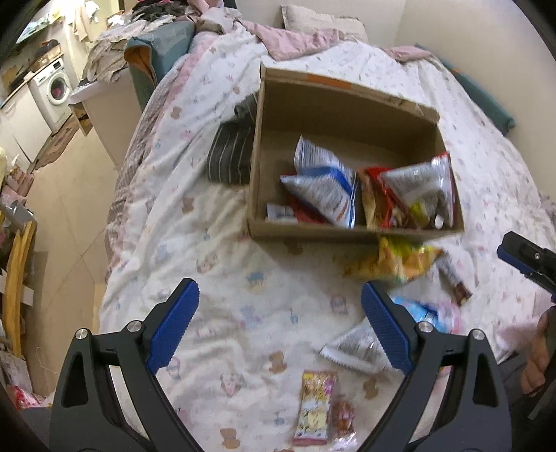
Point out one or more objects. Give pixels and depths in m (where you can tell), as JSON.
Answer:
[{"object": "box", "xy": [313, 235]}, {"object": "bed", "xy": [243, 313], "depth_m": 0.212}]

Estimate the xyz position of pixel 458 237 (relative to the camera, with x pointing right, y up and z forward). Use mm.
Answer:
(345, -27, 304)

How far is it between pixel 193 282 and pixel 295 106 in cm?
25.9

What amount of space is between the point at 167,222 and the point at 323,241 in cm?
21.0

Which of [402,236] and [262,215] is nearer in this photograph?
[402,236]

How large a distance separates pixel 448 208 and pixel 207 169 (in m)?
0.34

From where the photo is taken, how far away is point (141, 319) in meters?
0.20

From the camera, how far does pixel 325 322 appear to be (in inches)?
8.68

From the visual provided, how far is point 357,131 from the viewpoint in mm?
308

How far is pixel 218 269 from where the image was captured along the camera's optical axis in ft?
0.77

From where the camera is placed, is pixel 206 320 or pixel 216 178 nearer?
pixel 206 320

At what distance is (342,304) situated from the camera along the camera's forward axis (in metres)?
0.23

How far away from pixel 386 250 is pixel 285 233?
10.6 cm

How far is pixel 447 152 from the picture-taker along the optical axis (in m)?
0.23

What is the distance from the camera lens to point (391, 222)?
26.1cm

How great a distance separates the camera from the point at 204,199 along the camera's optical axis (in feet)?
0.96

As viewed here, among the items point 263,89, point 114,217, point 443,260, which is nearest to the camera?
point 263,89

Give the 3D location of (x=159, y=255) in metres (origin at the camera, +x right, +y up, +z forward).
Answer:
(-0.157, -0.042, 0.247)
